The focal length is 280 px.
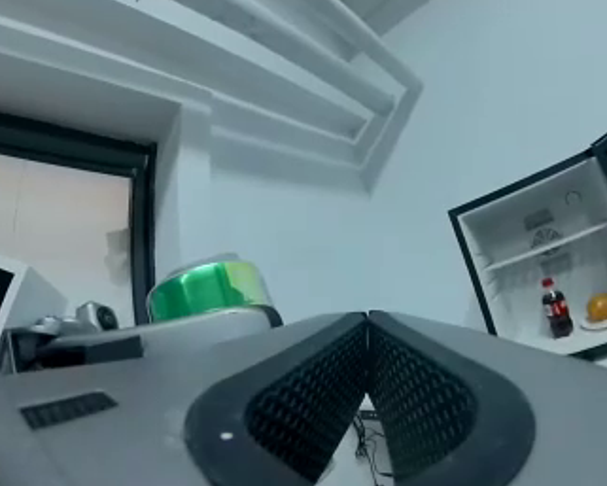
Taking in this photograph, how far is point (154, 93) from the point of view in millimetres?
835

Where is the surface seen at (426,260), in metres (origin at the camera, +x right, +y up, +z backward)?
(0.555, -0.094, -1.244)

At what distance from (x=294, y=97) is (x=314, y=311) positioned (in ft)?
3.100

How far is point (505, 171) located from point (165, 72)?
4.646ft

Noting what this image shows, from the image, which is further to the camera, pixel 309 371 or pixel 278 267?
pixel 278 267

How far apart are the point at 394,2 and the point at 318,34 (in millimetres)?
537

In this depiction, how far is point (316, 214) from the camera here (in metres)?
1.293

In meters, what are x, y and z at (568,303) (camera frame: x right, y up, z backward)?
(0.747, -0.225, -0.628)

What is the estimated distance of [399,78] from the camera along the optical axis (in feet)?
3.848

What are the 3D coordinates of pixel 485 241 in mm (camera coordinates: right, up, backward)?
(539, -15, -755)

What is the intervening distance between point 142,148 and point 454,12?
1630 millimetres

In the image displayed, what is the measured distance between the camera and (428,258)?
48.61 inches

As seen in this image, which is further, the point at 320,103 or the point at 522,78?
the point at 320,103

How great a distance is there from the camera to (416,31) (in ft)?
3.951

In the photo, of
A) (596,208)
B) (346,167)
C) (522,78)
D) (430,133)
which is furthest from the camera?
(346,167)

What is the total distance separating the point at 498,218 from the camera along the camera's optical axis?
764 millimetres

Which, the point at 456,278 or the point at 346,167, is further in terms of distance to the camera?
the point at 346,167

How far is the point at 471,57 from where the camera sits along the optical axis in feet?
3.276

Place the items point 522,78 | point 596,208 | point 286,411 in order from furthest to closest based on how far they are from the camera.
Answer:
point 522,78 → point 596,208 → point 286,411

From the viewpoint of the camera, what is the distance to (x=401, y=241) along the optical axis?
52.81 inches

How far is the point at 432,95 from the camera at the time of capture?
1183 mm

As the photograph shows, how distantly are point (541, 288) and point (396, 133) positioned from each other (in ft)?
3.368

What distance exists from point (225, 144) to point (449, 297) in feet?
3.713
